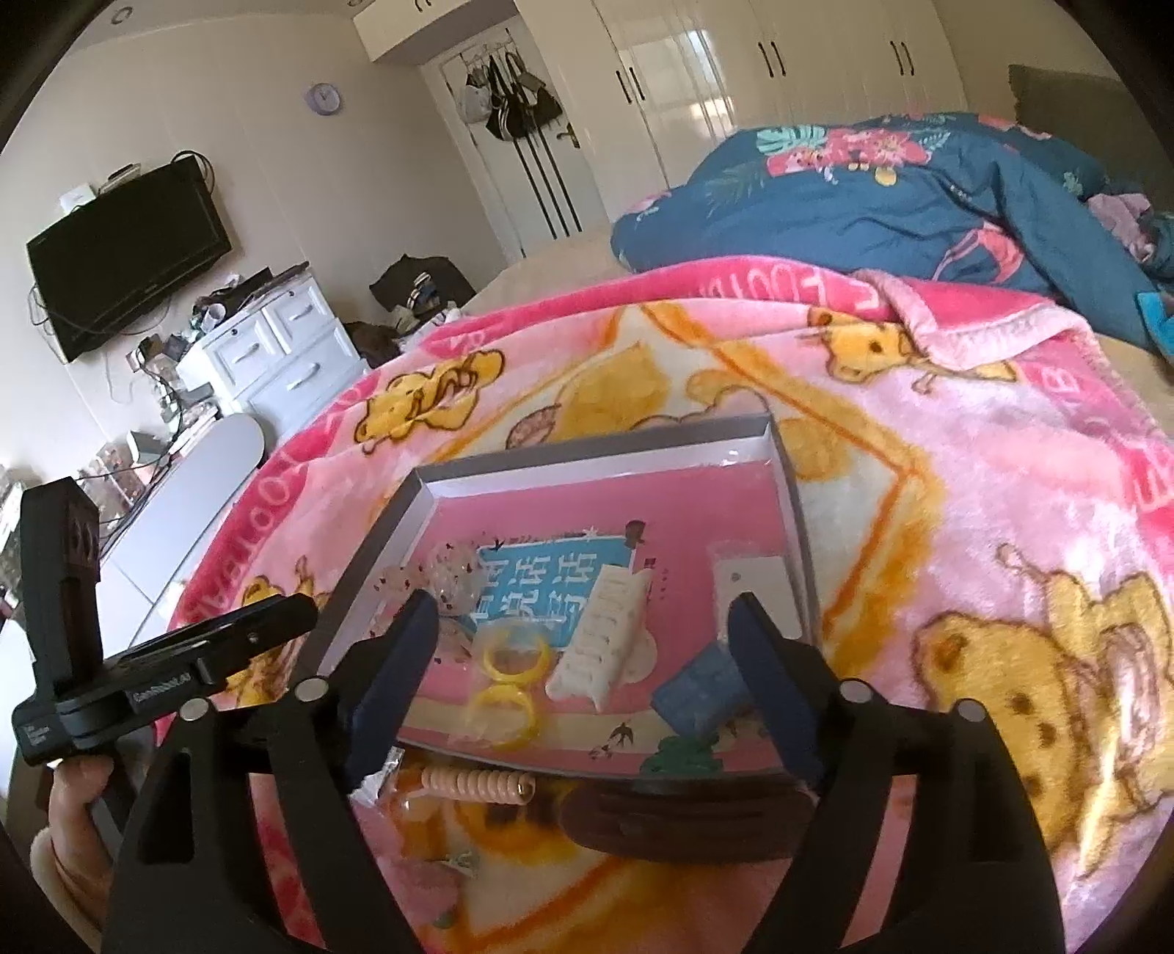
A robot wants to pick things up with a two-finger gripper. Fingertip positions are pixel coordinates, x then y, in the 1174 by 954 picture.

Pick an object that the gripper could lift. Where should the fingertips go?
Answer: [[564, 629], [678, 678]]

